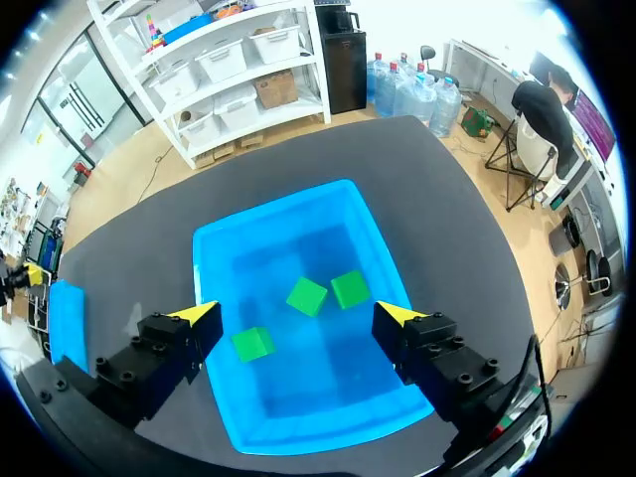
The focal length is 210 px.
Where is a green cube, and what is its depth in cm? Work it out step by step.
Position in the image: (308, 295)
Edge pixels: (293, 288), (322, 305)
Span in pixels = sqrt((322 - 293)^2 + (305 - 288)^2) = 34 px
Physical span ≈ 3.2 cm
Distance = focal length * physical span / span in pixels = 210 * 3.2 / 34 = 19.8 cm
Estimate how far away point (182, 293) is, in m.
0.247
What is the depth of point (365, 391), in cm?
16.3
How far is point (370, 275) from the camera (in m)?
0.202
